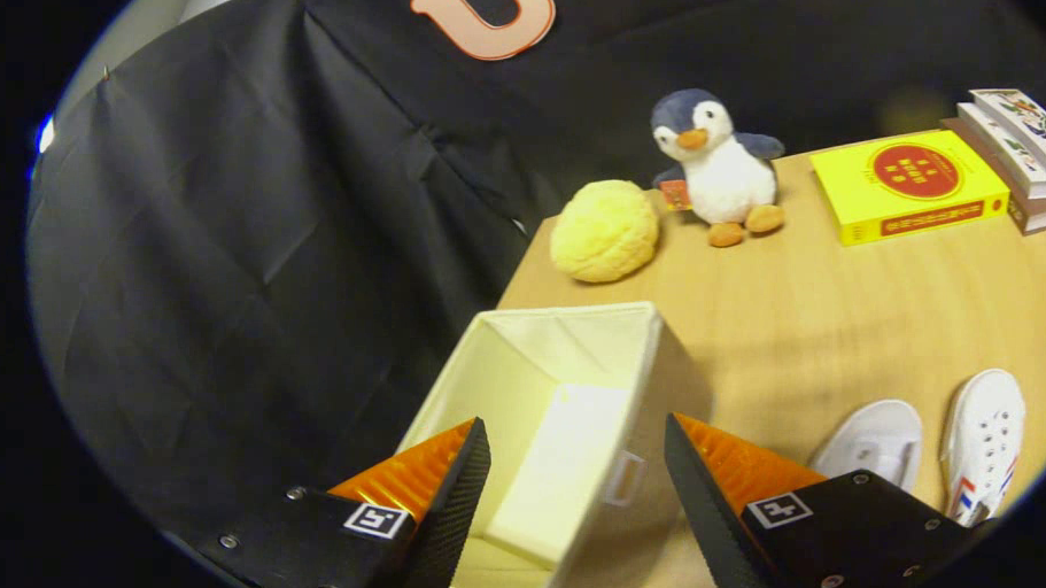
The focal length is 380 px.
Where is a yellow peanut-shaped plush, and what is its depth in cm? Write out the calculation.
Position in the image: (605, 233)
Edge pixels: (552, 231), (658, 231)
Apparent span = 658 − 552 = 106 px
Real span ≈ 14.4 cm
Depth = focal length × real span ÷ apparent span = 380 × 14.4 ÷ 106 = 51.6 cm
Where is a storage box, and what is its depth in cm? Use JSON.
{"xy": [574, 377], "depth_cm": 40.0}
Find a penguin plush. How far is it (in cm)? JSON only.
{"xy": [727, 176], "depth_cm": 42.4}
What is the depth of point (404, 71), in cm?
76.2
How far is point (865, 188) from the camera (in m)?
0.347
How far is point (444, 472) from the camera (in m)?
0.095
